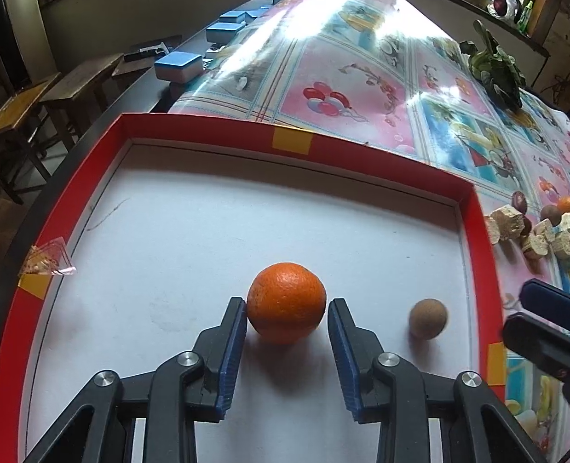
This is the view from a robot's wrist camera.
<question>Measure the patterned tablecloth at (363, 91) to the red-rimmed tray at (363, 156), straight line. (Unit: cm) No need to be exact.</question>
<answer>It's about 12 cm.</answer>
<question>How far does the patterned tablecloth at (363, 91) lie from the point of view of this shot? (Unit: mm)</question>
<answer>It's about 257 mm away.</answer>
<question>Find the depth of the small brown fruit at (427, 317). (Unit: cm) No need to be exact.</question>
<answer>Maybe 13 cm.</answer>
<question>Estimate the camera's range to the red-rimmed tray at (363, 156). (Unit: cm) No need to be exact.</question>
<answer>18 cm, roughly.</answer>
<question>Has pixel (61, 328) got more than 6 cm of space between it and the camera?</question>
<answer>Yes</answer>
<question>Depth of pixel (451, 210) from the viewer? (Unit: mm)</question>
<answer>Approximately 191 mm.</answer>
